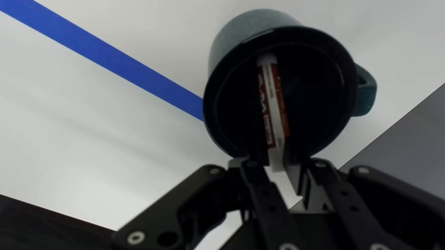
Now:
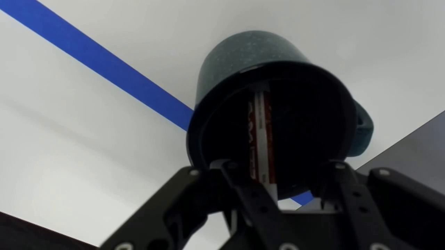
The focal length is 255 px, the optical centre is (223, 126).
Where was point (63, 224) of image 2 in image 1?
[97, 219]
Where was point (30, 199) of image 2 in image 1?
[66, 198]
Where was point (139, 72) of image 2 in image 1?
[151, 69]
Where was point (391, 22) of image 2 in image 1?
out of view
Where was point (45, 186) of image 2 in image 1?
[78, 185]
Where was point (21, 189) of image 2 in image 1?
[57, 189]
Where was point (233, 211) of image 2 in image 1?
on the gripper
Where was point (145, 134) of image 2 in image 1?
[163, 127]
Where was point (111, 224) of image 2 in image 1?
hidden
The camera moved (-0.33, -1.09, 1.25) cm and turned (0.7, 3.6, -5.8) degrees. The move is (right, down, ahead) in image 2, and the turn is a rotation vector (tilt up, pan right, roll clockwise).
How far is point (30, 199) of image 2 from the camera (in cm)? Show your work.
In image 1: (66, 198)
Lens distortion: small
Without the rotation = (66, 198) rotated by (-0.7, -3.6, 5.8) degrees = (35, 187)
Parallax in y = 187 − 199 = -12 px
Pixels from centre = 187 − 126 = 61 px
Depth = (focal length × move down − pixels from centre × move ahead) ÷ parallax = (255 × (-1.09) − 61 × 1.25) ÷ (-12) = (-277.95 − 76.25) ÷ (-12) = -354.2 ÷ (-12) = 29.5 cm
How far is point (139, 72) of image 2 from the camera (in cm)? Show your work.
In image 1: (151, 69)
Lens distortion: small
Without the rotation = (151, 69) rotated by (-0.7, -3.6, 5.8) degrees = (140, 63)
Parallax in y = 63 − 72 = -9 px, too small to triangulate
Estimated depth ≈ 21.9 cm
